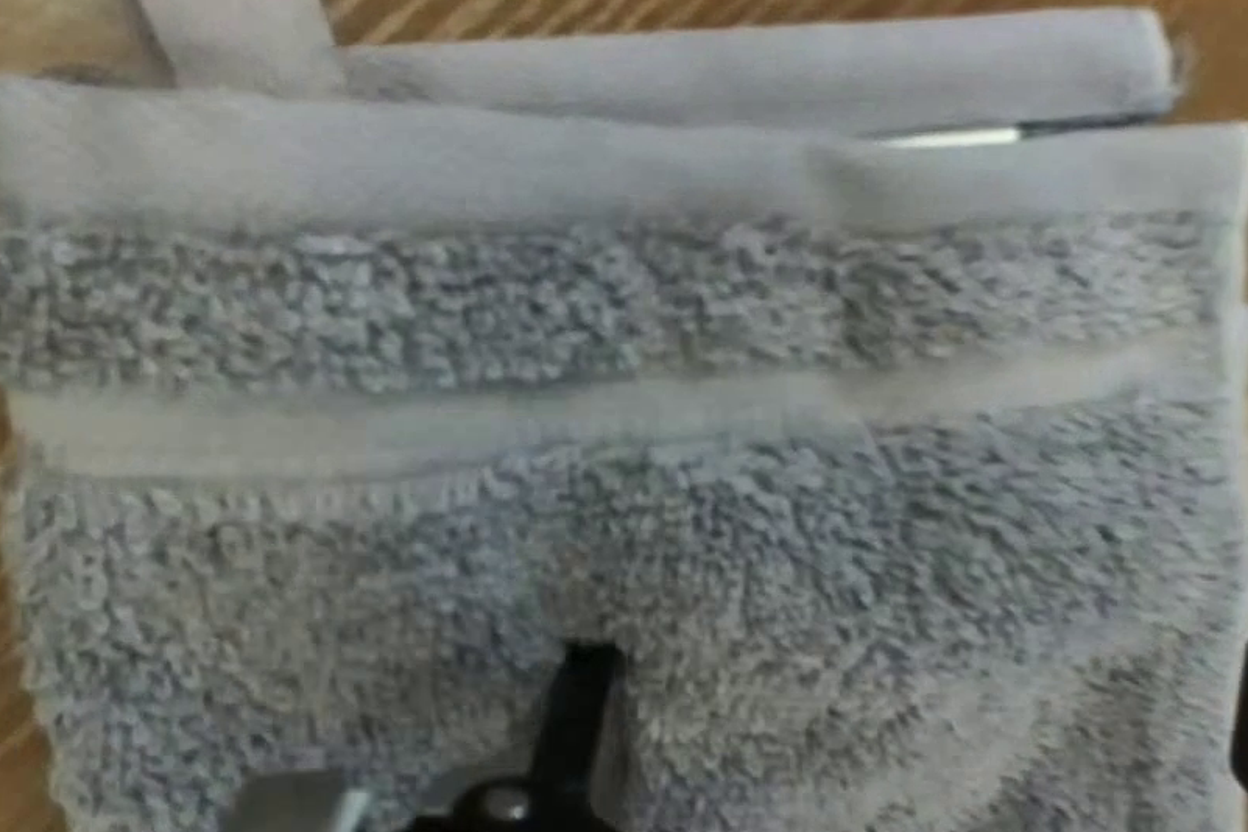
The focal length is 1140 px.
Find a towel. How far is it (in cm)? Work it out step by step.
Position in the image: (514, 351)
Edge pixels: (3, 512), (1241, 424)
Apparent size = √((1241 − 3)² + (512 − 424)²) = 1241 px
Real size ≈ 16.6 cm
Depth = focal length × real size / apparent size = 1140 × 16.6 / 1241 = 15.2 cm
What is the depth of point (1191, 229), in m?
0.162
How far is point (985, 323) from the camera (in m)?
0.155
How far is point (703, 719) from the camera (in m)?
0.158
